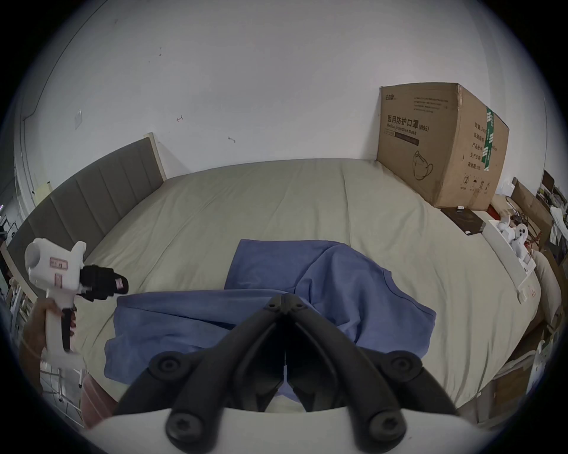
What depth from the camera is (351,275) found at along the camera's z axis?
0.966ft

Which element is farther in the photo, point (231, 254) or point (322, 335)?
point (231, 254)

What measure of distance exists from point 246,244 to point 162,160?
3.647ft

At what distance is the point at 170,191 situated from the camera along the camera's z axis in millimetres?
776

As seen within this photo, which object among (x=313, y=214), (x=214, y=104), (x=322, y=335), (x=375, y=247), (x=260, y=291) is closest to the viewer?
(x=322, y=335)

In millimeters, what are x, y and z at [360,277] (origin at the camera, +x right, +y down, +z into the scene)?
(145, 95, 290)

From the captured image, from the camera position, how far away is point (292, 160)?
3.145 feet

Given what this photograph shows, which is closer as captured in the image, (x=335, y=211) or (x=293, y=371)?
(x=293, y=371)

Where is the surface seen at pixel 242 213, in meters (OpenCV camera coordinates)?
(-0.131, -0.045, 0.518)

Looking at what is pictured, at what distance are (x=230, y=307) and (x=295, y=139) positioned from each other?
962 mm

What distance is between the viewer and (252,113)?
823 mm

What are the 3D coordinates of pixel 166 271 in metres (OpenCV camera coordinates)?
(-0.290, 0.109, 0.343)

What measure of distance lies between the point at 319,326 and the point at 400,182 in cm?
83.4

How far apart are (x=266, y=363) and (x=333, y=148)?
1.096m

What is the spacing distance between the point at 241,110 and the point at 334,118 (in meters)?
0.547

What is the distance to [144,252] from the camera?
400mm

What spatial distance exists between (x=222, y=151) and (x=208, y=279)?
0.905 metres

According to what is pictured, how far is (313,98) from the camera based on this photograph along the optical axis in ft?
2.505

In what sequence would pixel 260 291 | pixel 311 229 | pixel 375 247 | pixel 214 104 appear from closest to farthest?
pixel 260 291 < pixel 375 247 < pixel 311 229 < pixel 214 104

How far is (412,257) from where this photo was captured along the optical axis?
31.8 centimetres

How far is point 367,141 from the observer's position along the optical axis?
2.967 ft

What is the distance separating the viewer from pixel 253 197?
1.954 feet
